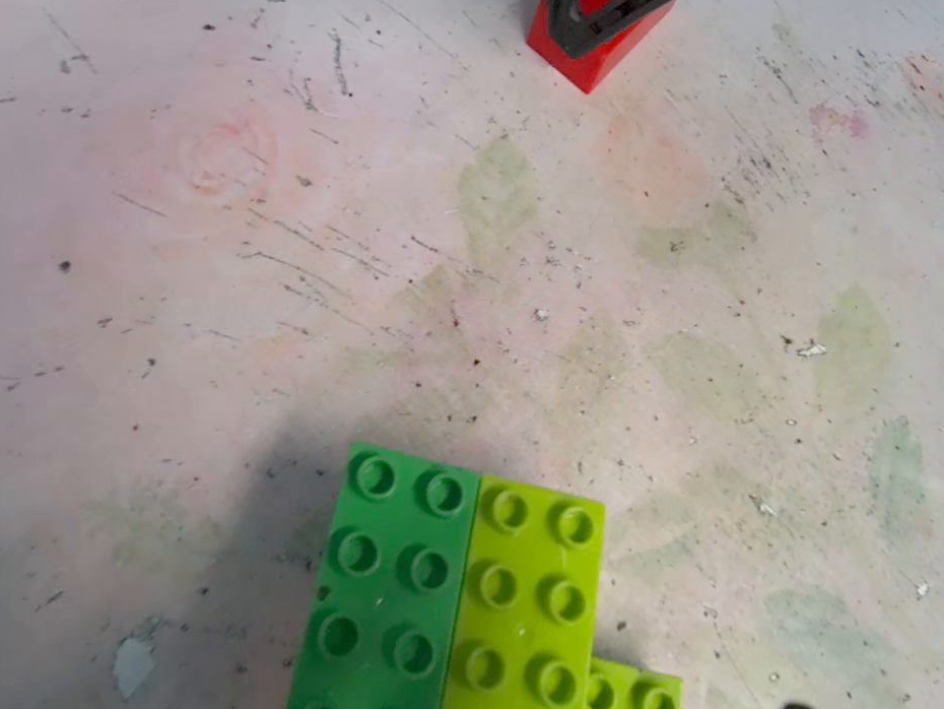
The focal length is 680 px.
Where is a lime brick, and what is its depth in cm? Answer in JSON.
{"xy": [518, 670], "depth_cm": 14.8}
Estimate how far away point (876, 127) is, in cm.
28.0
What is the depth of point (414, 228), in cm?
22.2
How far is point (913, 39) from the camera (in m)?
0.306
